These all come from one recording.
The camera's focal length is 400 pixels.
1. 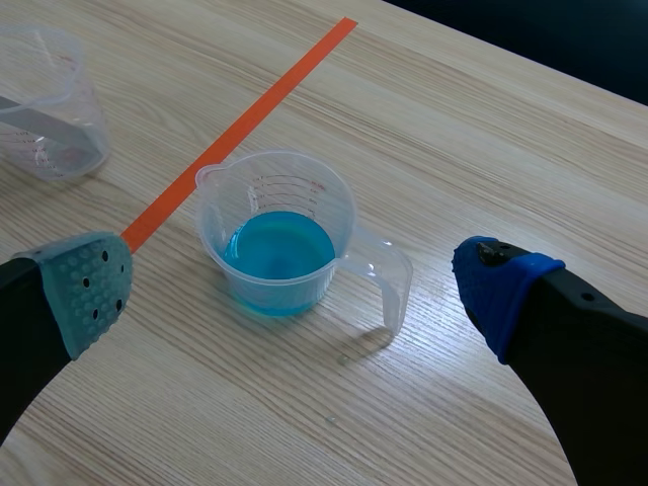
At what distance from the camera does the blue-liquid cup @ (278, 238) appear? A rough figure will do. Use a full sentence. The distance between the camera and the blue-liquid cup @ (278, 238) comes out to 303 mm.
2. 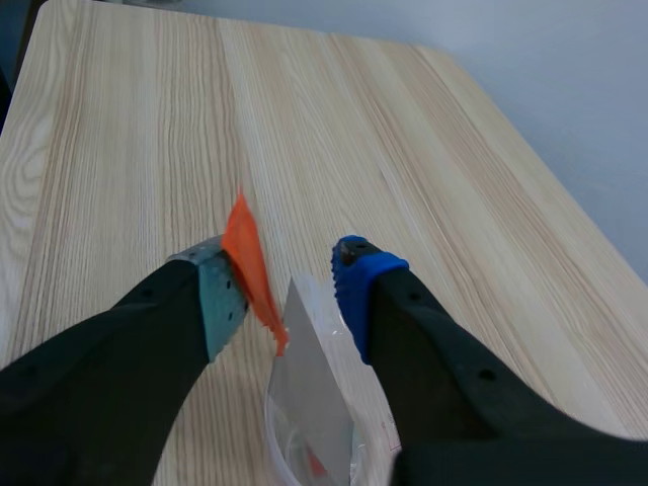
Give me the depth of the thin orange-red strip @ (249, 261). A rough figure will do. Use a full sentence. The distance between the lens and the thin orange-red strip @ (249, 261) is 110 mm.
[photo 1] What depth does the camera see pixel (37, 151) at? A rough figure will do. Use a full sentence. Pixel (37, 151) appears at a camera distance of 288 mm.
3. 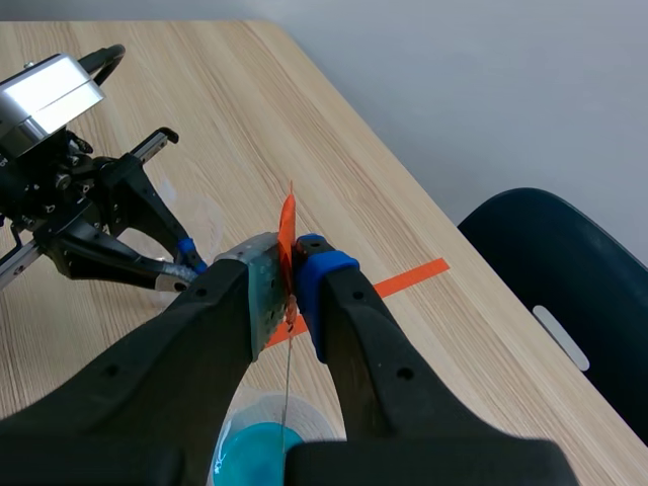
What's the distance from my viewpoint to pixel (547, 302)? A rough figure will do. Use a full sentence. Pixel (547, 302) is at a depth of 586 mm.
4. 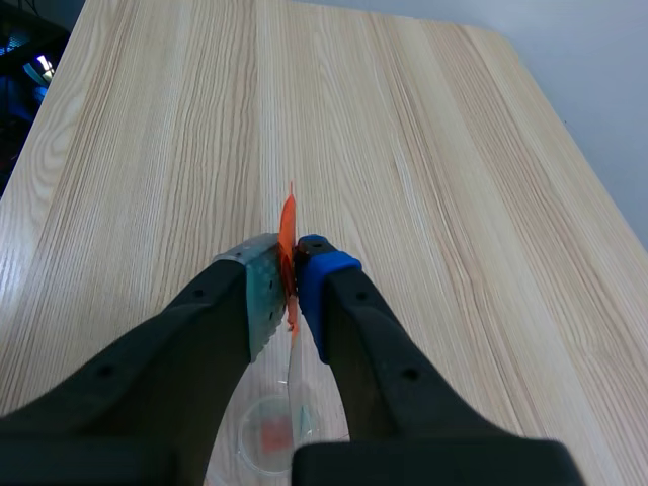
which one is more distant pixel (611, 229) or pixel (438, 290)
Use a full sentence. Between pixel (438, 290) and pixel (611, 229), the one that lies farther from the camera is pixel (611, 229).
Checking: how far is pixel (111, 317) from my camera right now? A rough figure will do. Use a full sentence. In this image, the depth of pixel (111, 317) is roughly 273 mm.
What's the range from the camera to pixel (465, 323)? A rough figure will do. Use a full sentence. From the lens, pixel (465, 323) is about 321 mm away.
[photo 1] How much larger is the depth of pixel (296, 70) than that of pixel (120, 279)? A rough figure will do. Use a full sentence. Along the optical axis, pixel (296, 70) is offset behind pixel (120, 279) by 318 mm.
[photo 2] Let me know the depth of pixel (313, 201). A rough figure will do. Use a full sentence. From the lens, pixel (313, 201) is about 372 mm away.
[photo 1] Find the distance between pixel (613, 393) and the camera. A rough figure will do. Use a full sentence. By my estimate, pixel (613, 393) is 65 mm from the camera.
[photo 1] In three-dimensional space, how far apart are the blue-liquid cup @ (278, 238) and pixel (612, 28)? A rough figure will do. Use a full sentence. From the blue-liquid cup @ (278, 238) to pixel (612, 28) it is 478 mm.
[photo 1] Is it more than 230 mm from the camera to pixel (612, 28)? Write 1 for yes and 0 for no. 1
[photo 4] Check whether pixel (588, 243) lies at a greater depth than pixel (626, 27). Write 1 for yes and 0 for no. 0
